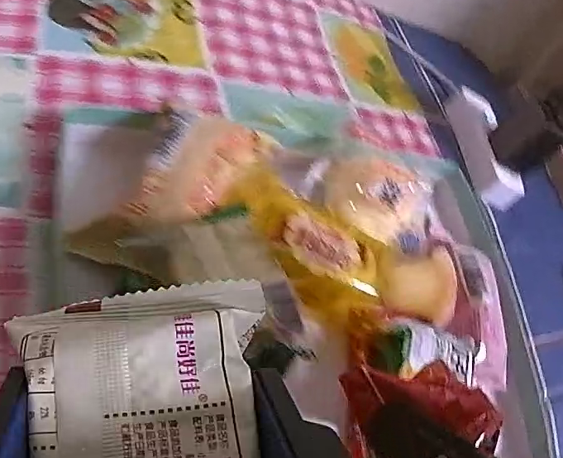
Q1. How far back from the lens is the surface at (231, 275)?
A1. Approximately 190 millimeters

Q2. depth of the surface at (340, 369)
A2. Approximately 267 millimeters

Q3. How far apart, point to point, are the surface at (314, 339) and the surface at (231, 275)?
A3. Approximately 96 millimeters

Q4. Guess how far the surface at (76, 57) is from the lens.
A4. Approximately 297 millimeters

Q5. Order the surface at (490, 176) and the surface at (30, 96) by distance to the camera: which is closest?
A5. The surface at (30, 96)

